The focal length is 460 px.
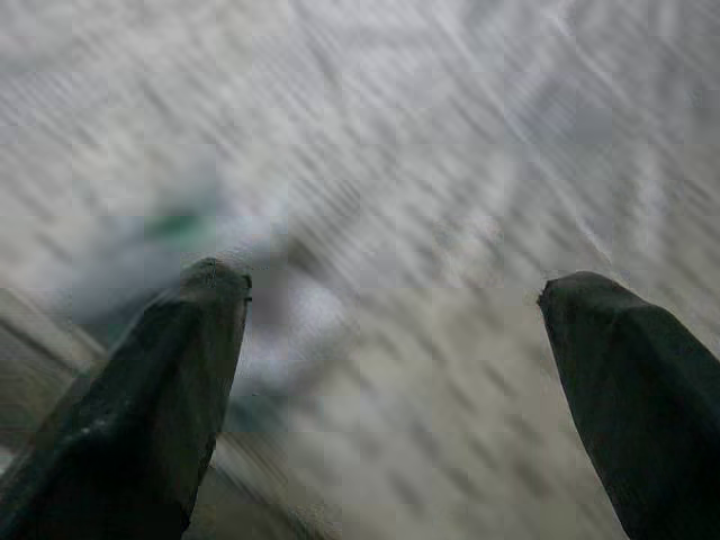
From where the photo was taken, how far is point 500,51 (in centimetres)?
33.0

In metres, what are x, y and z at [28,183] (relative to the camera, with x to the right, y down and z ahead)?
(-0.137, -0.034, 0.189)

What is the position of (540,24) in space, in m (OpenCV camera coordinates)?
(0.145, -0.196, 0.369)

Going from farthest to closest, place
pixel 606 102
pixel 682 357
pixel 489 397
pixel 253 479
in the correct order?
pixel 606 102
pixel 489 397
pixel 253 479
pixel 682 357

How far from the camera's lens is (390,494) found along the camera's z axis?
149 mm

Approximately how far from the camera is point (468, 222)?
0.225m

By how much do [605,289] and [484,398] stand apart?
0.099m

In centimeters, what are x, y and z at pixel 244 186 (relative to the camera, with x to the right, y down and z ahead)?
(-5.3, -3.7, 20.9)

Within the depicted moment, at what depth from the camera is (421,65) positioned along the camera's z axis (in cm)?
29.7

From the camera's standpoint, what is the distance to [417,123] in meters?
0.261

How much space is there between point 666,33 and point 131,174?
1.518 ft

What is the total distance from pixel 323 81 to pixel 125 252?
152mm

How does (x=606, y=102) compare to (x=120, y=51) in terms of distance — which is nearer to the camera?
(x=120, y=51)

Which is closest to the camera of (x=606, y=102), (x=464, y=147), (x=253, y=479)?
(x=253, y=479)

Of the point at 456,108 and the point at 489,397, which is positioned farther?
the point at 456,108

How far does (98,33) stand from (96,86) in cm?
4.8

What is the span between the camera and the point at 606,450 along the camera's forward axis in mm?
78

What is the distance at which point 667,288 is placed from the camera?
0.227 metres

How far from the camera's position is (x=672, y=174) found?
0.932ft

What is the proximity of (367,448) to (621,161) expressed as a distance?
0.238 metres

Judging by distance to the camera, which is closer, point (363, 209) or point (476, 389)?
point (476, 389)

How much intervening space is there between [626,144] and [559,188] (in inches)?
3.14

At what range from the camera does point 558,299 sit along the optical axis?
0.315 feet
